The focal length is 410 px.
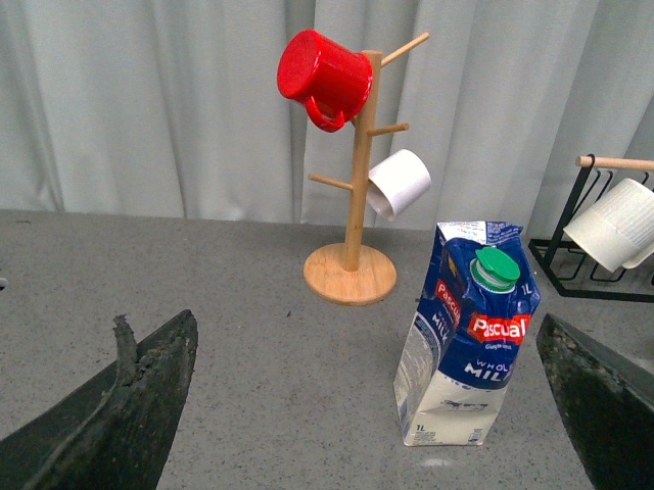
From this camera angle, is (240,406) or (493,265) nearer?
(493,265)

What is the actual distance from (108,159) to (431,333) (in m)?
0.558

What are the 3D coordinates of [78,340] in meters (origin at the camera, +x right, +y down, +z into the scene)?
(-0.278, 0.099, 0.454)

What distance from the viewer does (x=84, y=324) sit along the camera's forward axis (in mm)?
475

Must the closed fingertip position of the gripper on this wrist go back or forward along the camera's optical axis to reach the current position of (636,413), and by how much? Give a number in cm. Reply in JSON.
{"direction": "back", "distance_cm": 3.0}

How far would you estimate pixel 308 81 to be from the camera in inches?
14.62

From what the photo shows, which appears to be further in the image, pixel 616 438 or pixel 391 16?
pixel 391 16

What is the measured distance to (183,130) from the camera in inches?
24.49

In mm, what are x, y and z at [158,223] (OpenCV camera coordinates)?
(-275, -47, 671)

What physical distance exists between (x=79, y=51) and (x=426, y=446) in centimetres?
64.4

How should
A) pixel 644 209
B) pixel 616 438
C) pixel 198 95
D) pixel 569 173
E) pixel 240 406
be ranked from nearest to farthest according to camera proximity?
1. pixel 616 438
2. pixel 240 406
3. pixel 644 209
4. pixel 198 95
5. pixel 569 173

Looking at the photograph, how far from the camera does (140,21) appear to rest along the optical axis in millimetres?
531

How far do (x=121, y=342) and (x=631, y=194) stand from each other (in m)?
0.599

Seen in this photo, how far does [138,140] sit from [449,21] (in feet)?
1.543

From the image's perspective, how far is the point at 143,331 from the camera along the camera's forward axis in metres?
0.472

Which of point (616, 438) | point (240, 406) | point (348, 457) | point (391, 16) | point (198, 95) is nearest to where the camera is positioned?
point (616, 438)

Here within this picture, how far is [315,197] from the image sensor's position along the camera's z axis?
67.1 cm

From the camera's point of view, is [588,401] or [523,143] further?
[523,143]

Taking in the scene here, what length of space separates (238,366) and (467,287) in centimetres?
27.0

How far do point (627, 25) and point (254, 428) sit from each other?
0.688 meters

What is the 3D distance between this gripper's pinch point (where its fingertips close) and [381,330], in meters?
0.408

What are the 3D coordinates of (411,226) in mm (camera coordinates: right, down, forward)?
(147, -44, 705)

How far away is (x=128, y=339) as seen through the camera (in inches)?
3.15

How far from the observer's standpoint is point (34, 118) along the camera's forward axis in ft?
1.996

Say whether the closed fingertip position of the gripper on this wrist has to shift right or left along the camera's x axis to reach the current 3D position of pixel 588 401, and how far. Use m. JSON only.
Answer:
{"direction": "right", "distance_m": 0.043}

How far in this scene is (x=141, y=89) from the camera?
574 millimetres

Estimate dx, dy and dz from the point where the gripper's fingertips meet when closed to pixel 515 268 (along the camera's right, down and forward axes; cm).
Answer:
(11.9, -0.7, 17.6)
